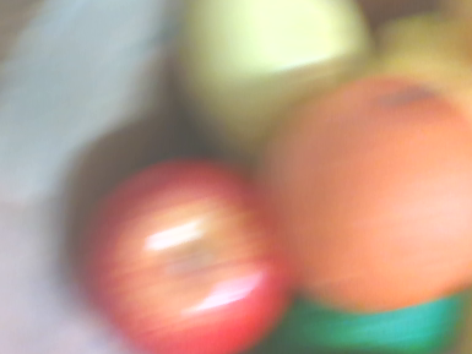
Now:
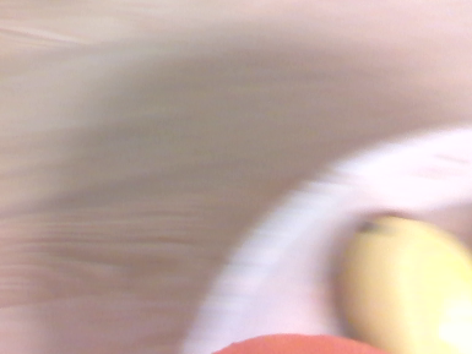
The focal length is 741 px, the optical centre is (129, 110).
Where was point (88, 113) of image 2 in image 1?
out of view
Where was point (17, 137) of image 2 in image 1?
out of view
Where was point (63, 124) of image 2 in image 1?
out of view
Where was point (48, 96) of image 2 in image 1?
out of view
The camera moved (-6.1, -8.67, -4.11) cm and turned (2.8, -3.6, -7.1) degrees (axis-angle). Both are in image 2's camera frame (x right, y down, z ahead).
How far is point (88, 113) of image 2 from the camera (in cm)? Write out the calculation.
Same point in image 1: out of view, so can't triangulate
Depth ≈ 44.7 cm
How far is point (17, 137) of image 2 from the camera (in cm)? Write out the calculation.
Same point in image 1: out of view, so can't triangulate
Depth ≈ 44.6 cm
